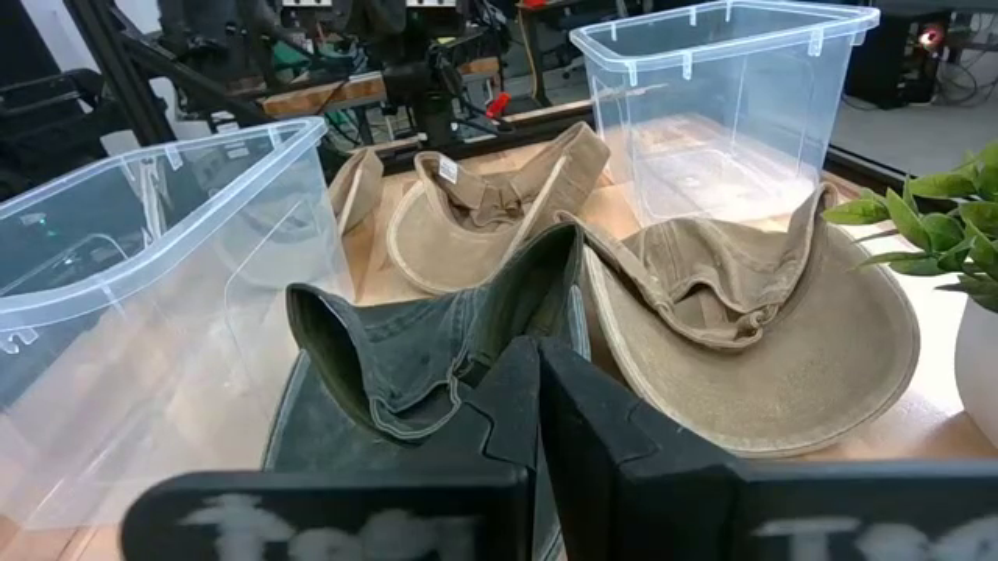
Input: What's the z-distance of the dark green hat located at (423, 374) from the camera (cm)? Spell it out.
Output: Thirty-three centimetres.
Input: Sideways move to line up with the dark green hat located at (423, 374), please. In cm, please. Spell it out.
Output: Six centimetres to the left.
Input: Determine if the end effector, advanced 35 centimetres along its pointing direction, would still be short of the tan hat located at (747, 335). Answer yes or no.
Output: No.
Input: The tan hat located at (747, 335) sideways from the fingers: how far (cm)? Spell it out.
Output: Thirteen centimetres to the right.
